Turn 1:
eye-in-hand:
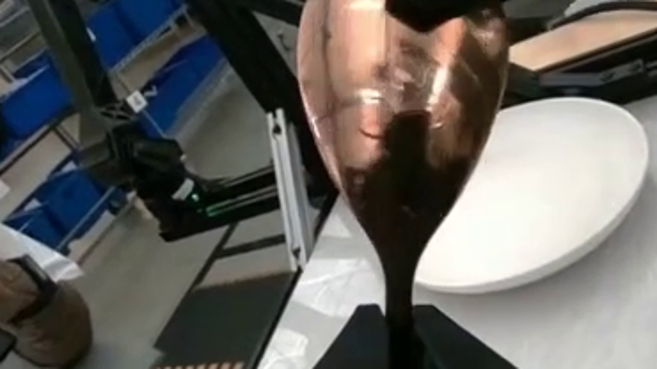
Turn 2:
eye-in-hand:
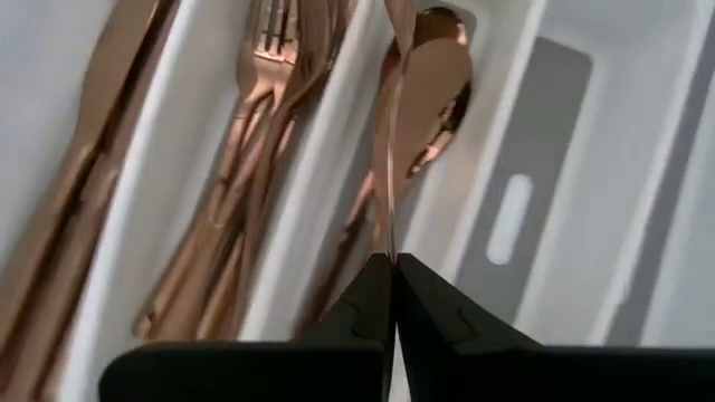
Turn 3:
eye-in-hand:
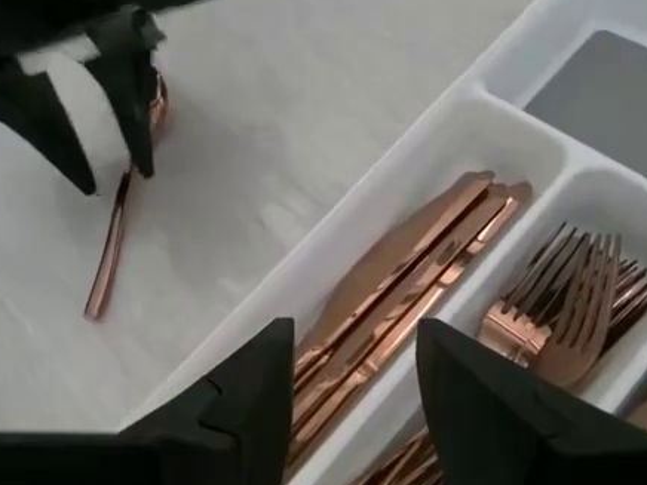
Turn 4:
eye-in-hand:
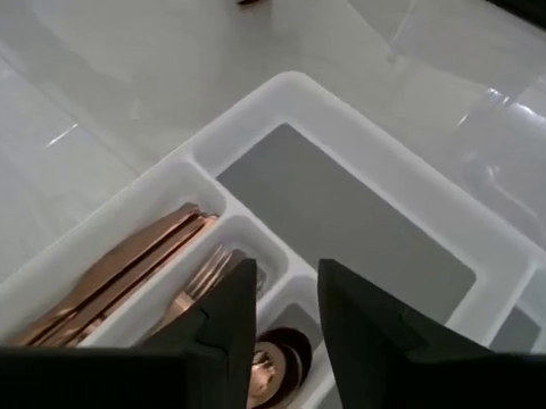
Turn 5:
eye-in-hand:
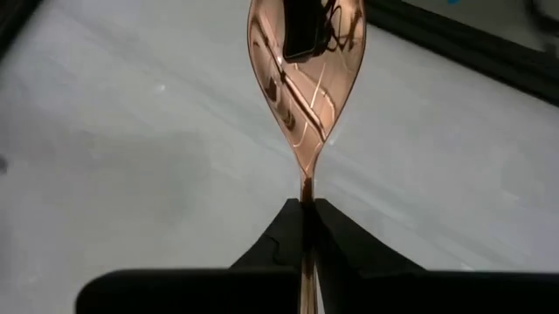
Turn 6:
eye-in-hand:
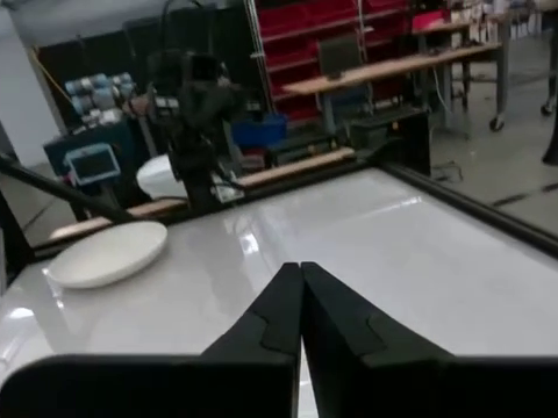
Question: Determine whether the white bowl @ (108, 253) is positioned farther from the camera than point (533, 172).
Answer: Nope.

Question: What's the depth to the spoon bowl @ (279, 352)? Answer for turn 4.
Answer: About 229 millimetres.

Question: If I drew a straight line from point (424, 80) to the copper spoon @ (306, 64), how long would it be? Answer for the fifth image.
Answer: That's roughly 221 millimetres.

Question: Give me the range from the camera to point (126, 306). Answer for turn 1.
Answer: Looks like 2902 millimetres.

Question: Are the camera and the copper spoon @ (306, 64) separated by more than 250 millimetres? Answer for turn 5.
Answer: Nope.

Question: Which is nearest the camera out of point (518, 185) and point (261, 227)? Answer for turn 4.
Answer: Point (261, 227) is closer.

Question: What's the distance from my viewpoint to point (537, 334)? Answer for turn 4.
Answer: Roughly 285 millimetres from the viewpoint.

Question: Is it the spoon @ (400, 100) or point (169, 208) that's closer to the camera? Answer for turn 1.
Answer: It's the spoon @ (400, 100).

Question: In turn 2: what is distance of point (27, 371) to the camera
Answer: I'd estimate 139 millimetres.

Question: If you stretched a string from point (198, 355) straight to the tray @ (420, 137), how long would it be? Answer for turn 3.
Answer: It comes to 130 millimetres.

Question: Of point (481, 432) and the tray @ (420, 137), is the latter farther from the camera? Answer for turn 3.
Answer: Yep.

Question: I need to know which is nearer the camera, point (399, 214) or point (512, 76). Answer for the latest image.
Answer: point (399, 214)

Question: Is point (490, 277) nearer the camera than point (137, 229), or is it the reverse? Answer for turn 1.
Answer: Point (490, 277) is the nearer one.

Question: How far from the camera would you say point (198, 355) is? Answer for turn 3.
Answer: Its depth is about 185 millimetres.

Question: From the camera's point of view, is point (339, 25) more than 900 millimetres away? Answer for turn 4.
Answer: Nope.

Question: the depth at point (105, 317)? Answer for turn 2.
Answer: Close to 134 millimetres.

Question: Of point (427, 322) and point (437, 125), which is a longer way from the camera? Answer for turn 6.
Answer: The more distant is point (437, 125).

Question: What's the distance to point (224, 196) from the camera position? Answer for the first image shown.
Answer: I'd say 709 millimetres.

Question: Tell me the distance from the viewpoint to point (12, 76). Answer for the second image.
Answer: Looks like 165 millimetres.

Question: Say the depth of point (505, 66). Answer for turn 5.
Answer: Depth: 257 millimetres.

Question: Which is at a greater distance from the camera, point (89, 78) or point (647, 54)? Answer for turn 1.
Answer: I'd go with point (89, 78).

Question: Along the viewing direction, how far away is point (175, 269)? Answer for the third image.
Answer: Maybe 258 millimetres.

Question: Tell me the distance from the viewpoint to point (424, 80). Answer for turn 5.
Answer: Close to 275 millimetres.

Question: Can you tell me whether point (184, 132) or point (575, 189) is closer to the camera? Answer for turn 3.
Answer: The closer one is point (575, 189).

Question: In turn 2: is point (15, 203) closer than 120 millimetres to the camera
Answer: Nope.

